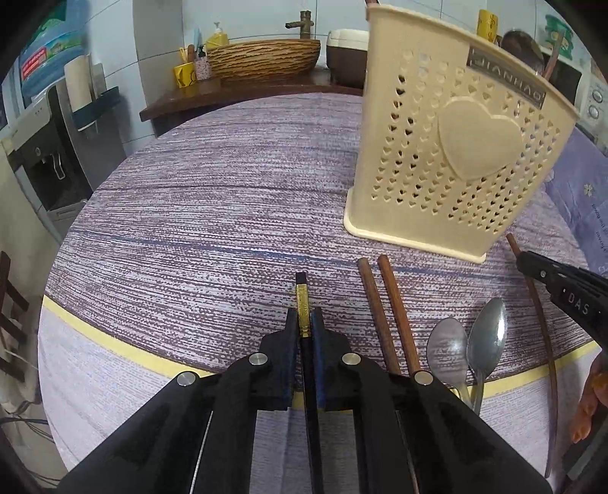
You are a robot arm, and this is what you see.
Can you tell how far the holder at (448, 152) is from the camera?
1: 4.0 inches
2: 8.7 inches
1: 4.0 inches
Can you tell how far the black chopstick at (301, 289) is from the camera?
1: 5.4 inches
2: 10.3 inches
1: 5.4 inches
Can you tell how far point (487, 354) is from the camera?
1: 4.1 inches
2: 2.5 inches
1: 4.1 inches
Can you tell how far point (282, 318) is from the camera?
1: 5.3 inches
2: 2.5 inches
1: 5.3 inches
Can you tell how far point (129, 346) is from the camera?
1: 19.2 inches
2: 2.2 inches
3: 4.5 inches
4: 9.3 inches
3: 4.5 inches
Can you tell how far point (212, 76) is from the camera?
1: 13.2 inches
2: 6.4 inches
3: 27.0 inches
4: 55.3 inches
3: 27.0 inches
